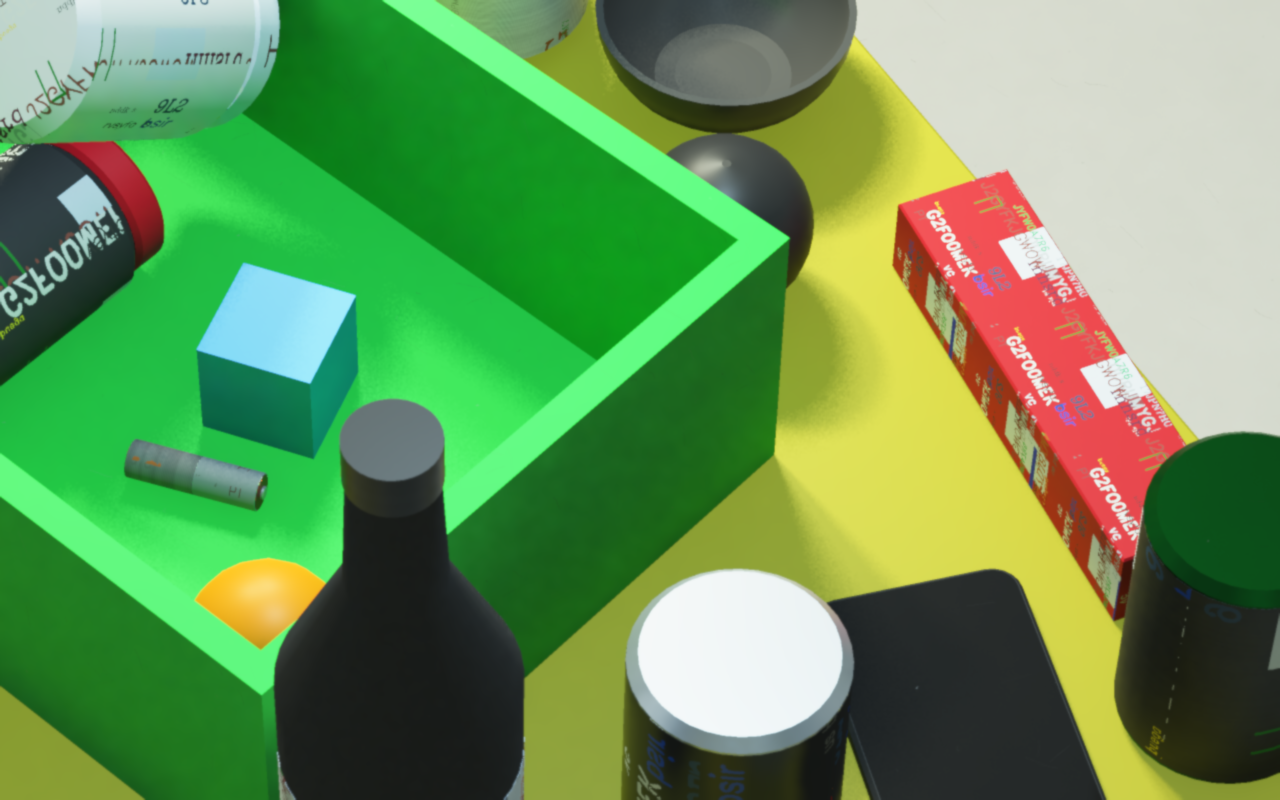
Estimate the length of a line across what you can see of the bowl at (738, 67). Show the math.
Real size: about 8.7 cm
Endpoints: (611, 67), (841, 67)
Size in the image = 841 - 611 = 230 px
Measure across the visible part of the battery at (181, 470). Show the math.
Real size: about 5.3 cm
Endpoints: (126, 456), (266, 493)
Size in the image = sqrt((266 - 126)^2 + (493 - 456)^2) = 145 px
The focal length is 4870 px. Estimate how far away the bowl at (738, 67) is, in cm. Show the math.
Depth = focal length * real size / size in the image = 4870 * 8.7 / 230 = 184.2 cm
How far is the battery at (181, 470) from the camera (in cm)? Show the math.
Depth = focal length * real size / size in the image = 4870 * 5.3 / 145 = 178.0 cm
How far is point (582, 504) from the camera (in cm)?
166.2
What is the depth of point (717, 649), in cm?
157.7
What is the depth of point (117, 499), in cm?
174.5
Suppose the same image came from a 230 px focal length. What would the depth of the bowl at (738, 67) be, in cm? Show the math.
Depth = focal length * real size / size in the image = 230 * 8.7 / 230 = 8.7 cm
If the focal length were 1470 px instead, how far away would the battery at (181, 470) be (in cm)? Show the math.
Depth = focal length * real size / size in the image = 1470 * 5.3 / 145 = 53.7 cm
